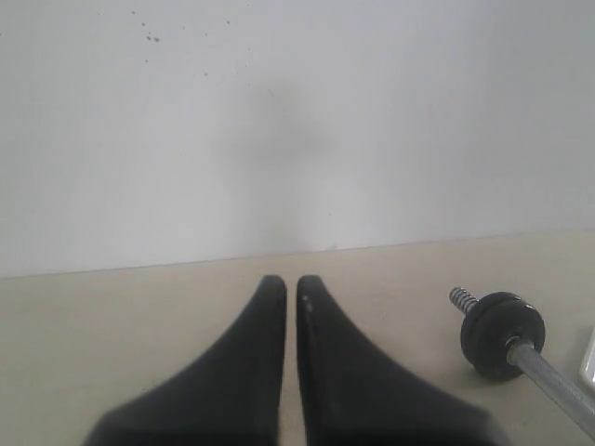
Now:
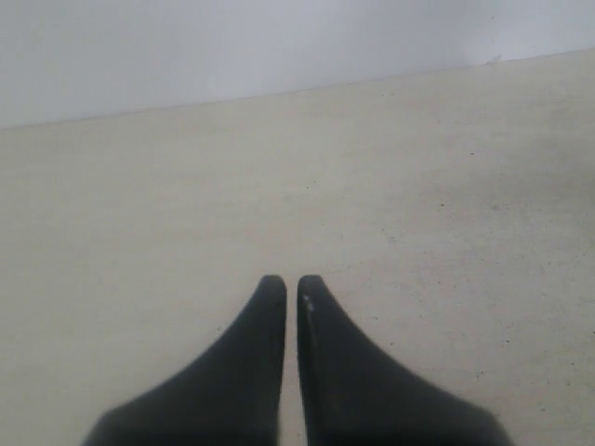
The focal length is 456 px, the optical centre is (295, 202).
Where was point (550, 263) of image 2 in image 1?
out of view
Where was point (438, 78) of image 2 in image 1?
[283, 262]
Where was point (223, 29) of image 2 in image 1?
[77, 207]
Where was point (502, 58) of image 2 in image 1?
[336, 246]
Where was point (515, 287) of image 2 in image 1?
out of view
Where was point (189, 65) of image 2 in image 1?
[33, 239]
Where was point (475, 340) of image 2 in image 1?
out of view
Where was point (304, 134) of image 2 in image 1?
[151, 320]
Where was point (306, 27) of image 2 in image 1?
[163, 211]
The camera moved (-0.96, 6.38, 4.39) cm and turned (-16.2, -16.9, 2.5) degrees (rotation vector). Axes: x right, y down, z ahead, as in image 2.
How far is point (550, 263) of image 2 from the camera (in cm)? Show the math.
Same point in image 1: out of view, so can't triangulate
Depth by eye ≈ 35.4 cm
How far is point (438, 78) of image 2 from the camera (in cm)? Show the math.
Same point in image 1: (283, 262)
Lens distortion: small
With the camera's turn undone = (283, 262) rotated by (16.2, 16.9, -2.5) degrees = (421, 128)
Shift in y = 128 - 78 = 50 px
Pixels from centre = 128 - 202 = -74 px
Depth = (focal length × move down - pixels from centre × move ahead) / shift = (456 × 6.38 - (-74) × 4.39) / 50 = (2909.28 - (-324.86)) / 50 = 3234.14 / 50 = 64.7 cm
